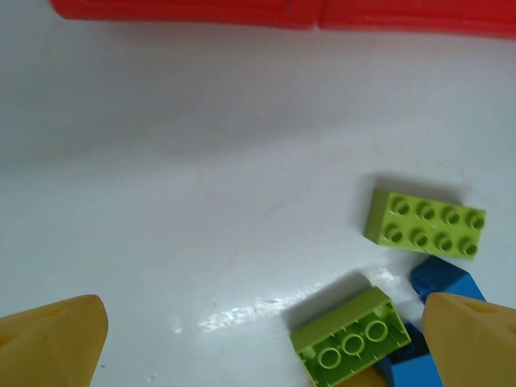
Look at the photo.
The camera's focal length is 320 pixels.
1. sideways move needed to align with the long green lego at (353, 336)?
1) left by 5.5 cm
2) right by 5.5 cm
2
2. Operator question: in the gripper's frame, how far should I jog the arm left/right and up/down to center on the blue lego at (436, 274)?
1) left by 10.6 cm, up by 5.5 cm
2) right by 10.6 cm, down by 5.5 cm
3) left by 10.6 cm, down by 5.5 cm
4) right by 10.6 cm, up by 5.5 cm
2
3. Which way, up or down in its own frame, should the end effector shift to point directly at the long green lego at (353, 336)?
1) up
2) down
2
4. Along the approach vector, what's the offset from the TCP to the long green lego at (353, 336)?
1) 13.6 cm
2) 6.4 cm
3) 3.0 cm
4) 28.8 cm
2
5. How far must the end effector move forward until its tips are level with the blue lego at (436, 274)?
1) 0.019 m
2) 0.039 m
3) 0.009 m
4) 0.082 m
4
